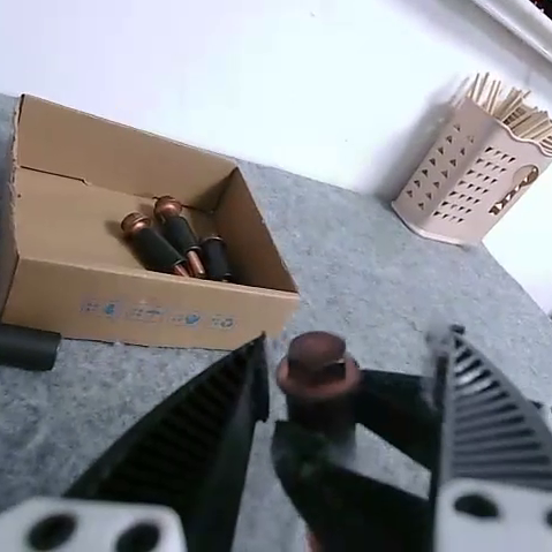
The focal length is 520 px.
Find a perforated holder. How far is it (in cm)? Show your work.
Location: (473, 172)
Edge pixels: (435, 238), (509, 129)
Size in the image = sqrt((509 - 435)^2 + (238 - 129)^2) = 132 px
Physical size: about 16.3 cm
Distance = focal length * physical size / size in the image = 520 * 16.3 / 132 = 64.2 cm
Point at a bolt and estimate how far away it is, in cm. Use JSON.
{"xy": [317, 365], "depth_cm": 12.9}
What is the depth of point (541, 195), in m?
0.852
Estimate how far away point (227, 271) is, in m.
0.354
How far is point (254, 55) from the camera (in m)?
0.487
